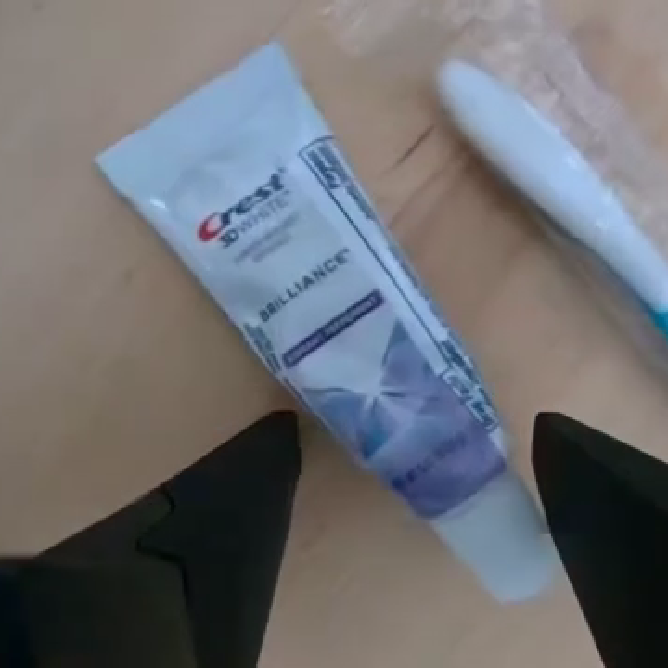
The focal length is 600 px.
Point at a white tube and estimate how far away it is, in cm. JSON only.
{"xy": [232, 175], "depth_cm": 9.6}
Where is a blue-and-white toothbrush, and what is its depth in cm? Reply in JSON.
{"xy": [520, 141], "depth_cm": 10.7}
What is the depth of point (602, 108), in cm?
11.3
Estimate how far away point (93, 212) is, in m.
0.098
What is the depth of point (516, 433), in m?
0.114
